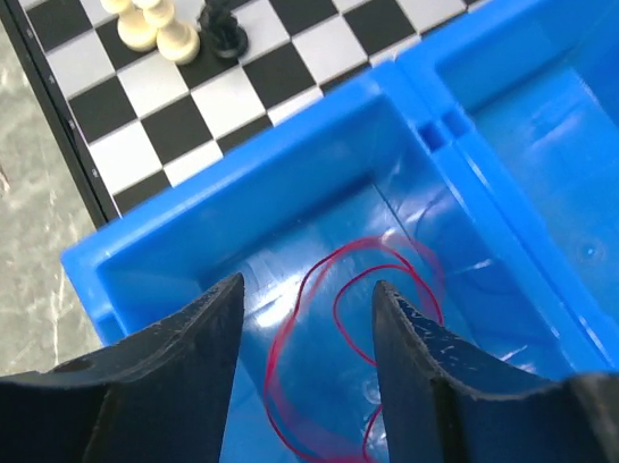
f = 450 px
1. For the shortest reach from an image edge to the chessboard seen at (139, 123), should the arm enter from the left or right edge?
left
2. With x increasing rightward, is the step dx from the blue plastic three-compartment bin seen at (517, 146) to the image centre positive?
no
3. Which side of the image is free of the blue plastic three-compartment bin seen at (517, 146), left or right?
left
4. If the chessboard seen at (139, 123) swapped spots with whatever lies at the centre of the frame, would the centre item head left or right?
left
